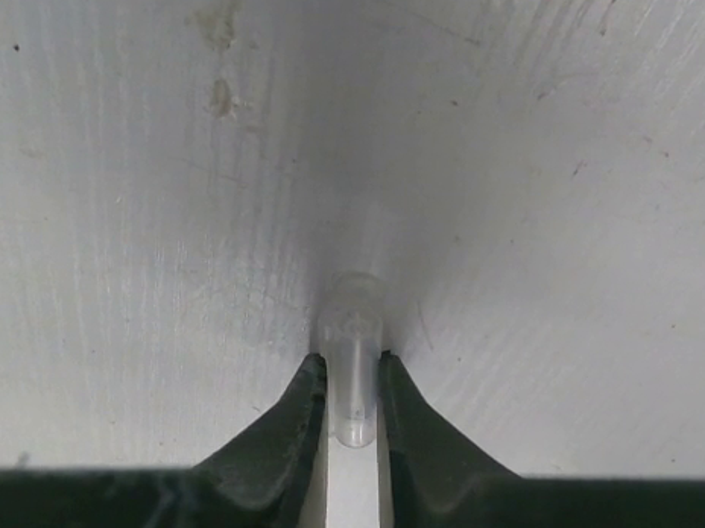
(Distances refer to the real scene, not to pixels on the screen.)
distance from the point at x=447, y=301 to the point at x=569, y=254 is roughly 3 centimeters
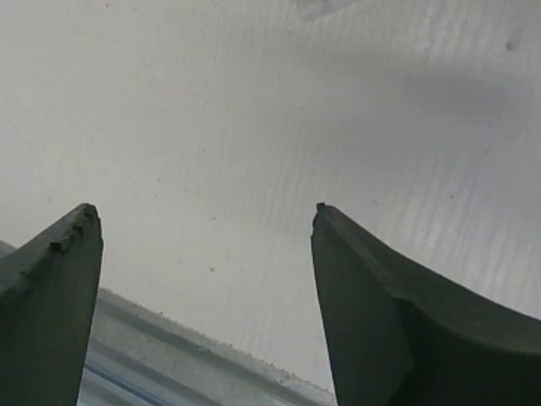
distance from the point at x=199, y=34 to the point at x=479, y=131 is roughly 14 centimeters
